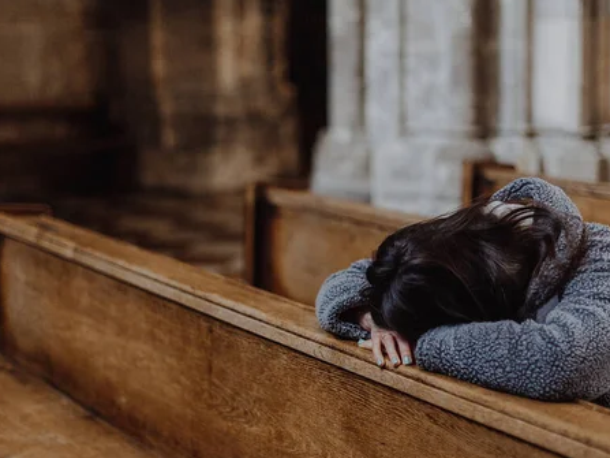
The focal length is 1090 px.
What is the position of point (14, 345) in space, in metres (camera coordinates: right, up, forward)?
(-0.79, -0.31, 2.96)

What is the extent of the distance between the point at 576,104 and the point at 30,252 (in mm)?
2865

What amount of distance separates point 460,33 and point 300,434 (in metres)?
3.35

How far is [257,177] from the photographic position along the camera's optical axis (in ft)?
25.9

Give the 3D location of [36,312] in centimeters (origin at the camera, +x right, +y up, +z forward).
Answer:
(-69, -21, 282)

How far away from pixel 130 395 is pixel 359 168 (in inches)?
118

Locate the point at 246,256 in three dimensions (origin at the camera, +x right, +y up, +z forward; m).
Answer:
(-0.19, -0.09, 3.61)

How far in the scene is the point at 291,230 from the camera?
3471 millimetres

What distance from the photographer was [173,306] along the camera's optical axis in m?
2.13

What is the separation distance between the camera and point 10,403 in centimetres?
254

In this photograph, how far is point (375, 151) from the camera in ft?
16.6

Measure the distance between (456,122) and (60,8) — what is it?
12.5 feet

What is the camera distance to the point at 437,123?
491cm

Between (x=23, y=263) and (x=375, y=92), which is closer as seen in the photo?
(x=23, y=263)

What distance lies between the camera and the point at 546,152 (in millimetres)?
4870

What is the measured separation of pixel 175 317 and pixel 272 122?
599 cm

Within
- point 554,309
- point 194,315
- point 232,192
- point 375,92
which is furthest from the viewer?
point 232,192

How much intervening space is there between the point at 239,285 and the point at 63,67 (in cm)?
600

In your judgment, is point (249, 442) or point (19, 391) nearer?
point (249, 442)

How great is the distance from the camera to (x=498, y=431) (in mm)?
1351

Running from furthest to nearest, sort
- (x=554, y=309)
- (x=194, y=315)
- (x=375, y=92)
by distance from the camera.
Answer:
(x=375, y=92)
(x=194, y=315)
(x=554, y=309)

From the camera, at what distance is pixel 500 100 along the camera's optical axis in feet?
16.1

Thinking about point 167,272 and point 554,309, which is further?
point 167,272
